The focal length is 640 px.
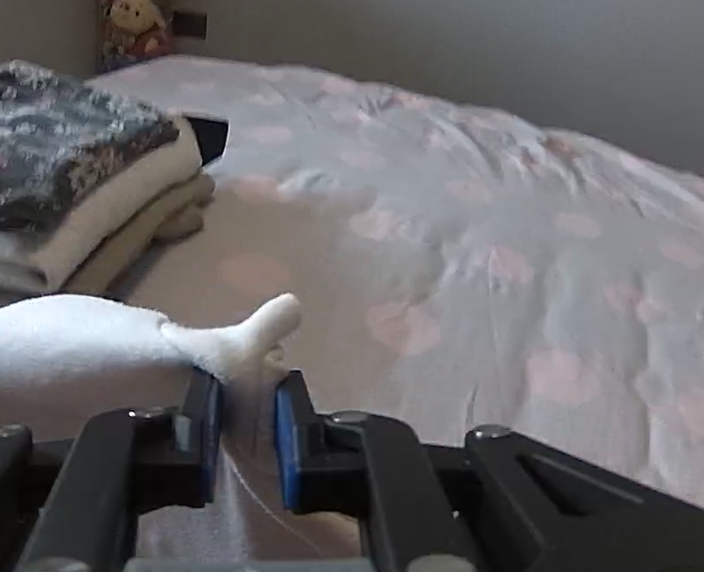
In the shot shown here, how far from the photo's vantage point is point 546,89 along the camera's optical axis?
183.0 cm

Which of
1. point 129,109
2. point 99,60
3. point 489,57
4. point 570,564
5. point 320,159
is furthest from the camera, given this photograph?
point 99,60

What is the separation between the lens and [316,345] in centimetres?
55.8

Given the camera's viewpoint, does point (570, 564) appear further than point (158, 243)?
No

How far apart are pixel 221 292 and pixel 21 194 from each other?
21.1 cm

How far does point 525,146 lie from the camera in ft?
3.518

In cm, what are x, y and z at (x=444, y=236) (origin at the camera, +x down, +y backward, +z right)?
(-5.5, -75.3, 10.7)

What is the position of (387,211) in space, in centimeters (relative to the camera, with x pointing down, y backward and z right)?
(-8.9, -79.1, 4.3)

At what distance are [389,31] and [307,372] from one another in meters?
1.644

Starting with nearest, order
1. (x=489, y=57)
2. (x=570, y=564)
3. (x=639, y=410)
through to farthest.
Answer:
1. (x=570, y=564)
2. (x=639, y=410)
3. (x=489, y=57)

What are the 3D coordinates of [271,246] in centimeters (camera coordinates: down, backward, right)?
(-4.1, -68.3, -8.4)

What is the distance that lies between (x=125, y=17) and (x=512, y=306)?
1.841 m

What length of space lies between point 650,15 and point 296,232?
1.484 meters

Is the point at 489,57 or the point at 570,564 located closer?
the point at 570,564

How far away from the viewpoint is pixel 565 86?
1.809 metres

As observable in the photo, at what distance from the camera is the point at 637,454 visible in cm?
48.8

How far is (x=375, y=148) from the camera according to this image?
96.5 cm

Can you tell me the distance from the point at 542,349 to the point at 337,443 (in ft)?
1.734

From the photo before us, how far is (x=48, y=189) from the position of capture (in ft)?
1.545

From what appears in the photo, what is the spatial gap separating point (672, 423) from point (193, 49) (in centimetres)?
210.8

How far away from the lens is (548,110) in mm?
1856

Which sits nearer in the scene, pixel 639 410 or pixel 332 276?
pixel 639 410

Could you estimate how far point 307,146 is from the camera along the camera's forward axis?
3.056 feet
